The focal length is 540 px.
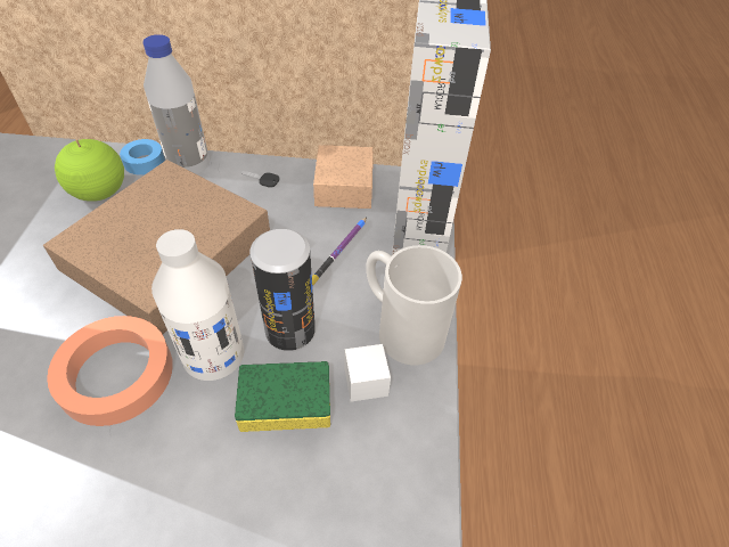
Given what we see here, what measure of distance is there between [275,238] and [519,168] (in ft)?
4.687

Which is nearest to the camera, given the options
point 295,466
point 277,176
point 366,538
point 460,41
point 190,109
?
point 460,41

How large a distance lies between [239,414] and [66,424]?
16.9 cm

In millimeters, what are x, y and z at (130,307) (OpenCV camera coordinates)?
(-242, 35, 558)

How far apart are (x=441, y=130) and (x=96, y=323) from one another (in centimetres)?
39.2

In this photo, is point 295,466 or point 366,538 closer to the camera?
point 366,538

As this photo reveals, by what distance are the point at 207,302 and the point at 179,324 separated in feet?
0.114

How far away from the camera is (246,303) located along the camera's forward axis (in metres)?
0.603

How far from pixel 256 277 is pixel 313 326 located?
104 millimetres

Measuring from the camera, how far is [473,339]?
4.322 ft

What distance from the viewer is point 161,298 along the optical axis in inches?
17.80

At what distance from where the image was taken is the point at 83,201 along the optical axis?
70.1 centimetres

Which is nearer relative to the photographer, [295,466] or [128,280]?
[295,466]

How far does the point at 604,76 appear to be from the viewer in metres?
2.138

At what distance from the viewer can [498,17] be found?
2.444 metres

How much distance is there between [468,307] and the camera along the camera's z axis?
4.527ft

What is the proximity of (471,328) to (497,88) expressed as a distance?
1.135m

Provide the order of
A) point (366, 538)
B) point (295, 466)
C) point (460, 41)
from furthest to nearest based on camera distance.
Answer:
point (295, 466) → point (366, 538) → point (460, 41)

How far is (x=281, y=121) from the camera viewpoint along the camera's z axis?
45.19 inches

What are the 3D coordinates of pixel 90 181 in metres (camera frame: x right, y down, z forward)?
(-0.332, -0.111, 0.655)

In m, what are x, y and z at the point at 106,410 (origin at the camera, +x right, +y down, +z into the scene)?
(-0.234, 0.125, 0.491)

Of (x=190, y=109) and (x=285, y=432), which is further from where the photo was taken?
(x=190, y=109)

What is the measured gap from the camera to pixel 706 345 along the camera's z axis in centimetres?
132.7
